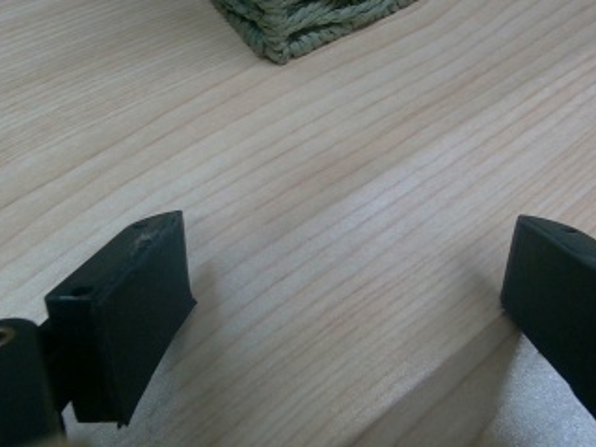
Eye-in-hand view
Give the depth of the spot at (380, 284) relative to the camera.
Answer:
101 mm.
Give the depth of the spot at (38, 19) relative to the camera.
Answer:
152 mm.
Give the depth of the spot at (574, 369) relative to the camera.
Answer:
69 mm.
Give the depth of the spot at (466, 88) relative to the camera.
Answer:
131 mm.
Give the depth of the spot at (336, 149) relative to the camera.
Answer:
121 mm.
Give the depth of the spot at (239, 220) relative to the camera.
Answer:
111 mm.
